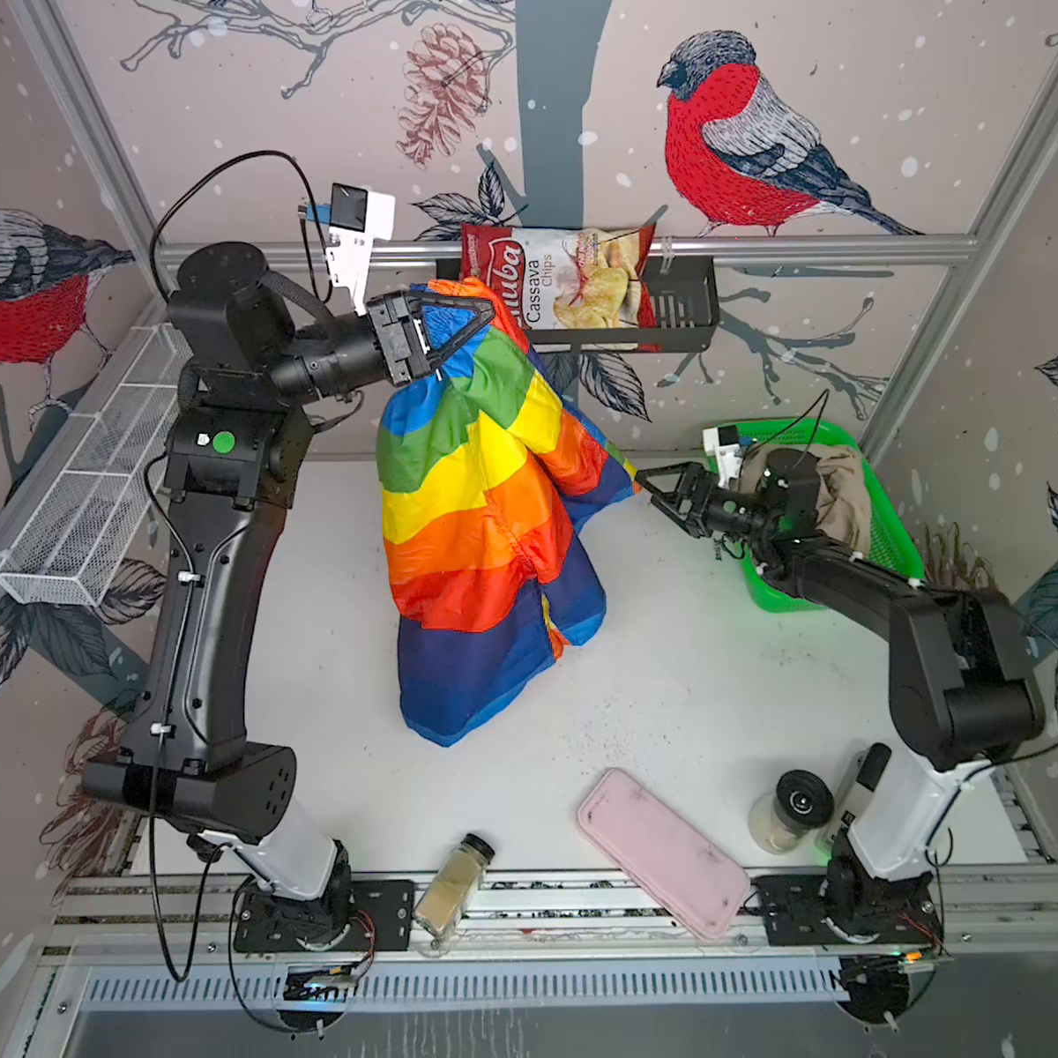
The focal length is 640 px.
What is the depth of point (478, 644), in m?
0.716
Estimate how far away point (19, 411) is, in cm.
73.0
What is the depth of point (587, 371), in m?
1.173
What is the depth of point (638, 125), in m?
0.873
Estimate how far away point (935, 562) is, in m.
1.090
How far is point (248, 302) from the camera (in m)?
0.416
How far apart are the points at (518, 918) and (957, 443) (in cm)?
94.8
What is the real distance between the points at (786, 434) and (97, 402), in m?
0.892
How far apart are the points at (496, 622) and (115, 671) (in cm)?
56.0
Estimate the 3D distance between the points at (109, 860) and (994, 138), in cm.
152.3
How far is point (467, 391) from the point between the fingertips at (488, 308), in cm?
7.1
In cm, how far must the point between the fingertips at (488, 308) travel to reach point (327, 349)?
13.8
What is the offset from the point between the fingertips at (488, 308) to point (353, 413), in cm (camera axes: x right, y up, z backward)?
-11.0, -9.0, 1.0
